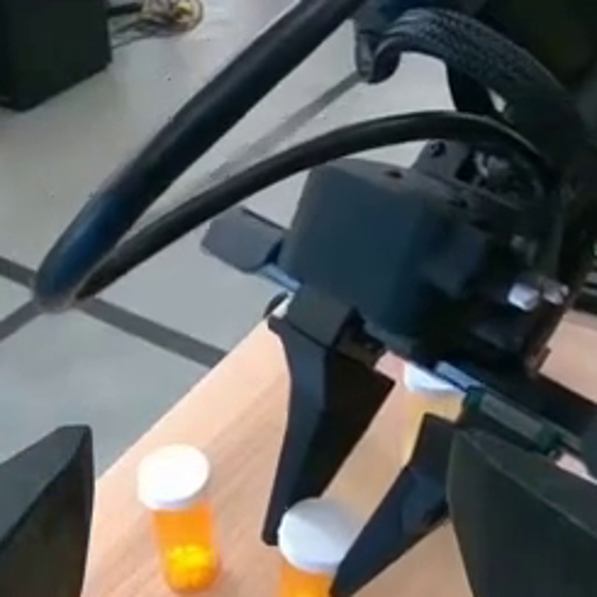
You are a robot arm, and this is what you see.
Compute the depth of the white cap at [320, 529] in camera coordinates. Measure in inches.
About 10.5 inches.
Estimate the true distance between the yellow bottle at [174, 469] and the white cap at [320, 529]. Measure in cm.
Roughly 5.9 centimetres.
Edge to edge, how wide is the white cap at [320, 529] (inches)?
Something like 0.9 inches.
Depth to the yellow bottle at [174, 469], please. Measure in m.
It's 0.292 metres away.
